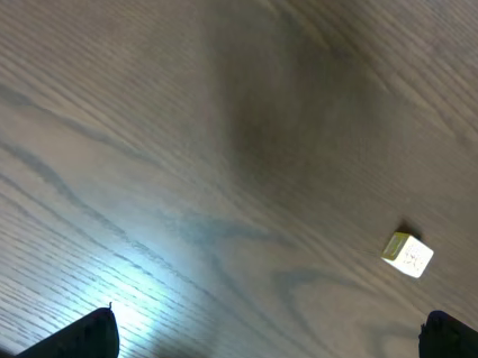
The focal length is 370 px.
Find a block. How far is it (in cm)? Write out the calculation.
Location: (406, 254)
Endpoints: (388, 242), (425, 265)
Span in pixels = sqrt((425 - 388)^2 + (265 - 242)^2) = 44 px
True span ≈ 4.0 cm
Depth = focal length * true span / span in pixels = 370 * 4.0 / 44 = 33.6 cm
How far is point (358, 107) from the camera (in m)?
0.362
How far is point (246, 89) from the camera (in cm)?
34.2
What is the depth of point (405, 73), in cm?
37.2
